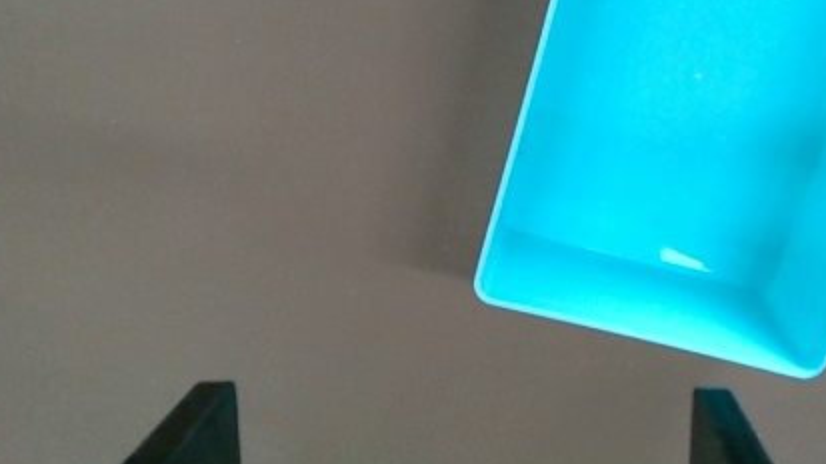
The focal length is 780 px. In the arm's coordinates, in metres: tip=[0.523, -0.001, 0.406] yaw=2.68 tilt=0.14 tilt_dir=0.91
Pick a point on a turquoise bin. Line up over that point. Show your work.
Turquoise bin: at (559, 71)
Going straight down, the gripper lands at: (516, 67)
Error right in the picture ≈ 0.031 m
Error up in the picture ≈ -0.004 m
Picture right, in the arm's axes = (cos(yaw), sin(yaw)) = (cos(2.68), sin(2.68)) = (-0.895, 0.445)
Picture up, in the arm's axes = (-sin(yaw), cos(yaw)) = (-0.445, -0.895)
Move = error right × picture right + error up × picture up = 0.031 × (-0.895, 0.445) + (-0.004) × (-0.445, -0.895) = (-0.026, 0.017) m
Goal = tip + move = (0.523, -0.001) + (-0.026, 0.017) = (0.497, 0.016) m
Length of the move = √((-0.026)² + 0.017²) = 0.031 m
Lined up before the move (within 0.02 m)? 0.031 ≥ 0.02, so no
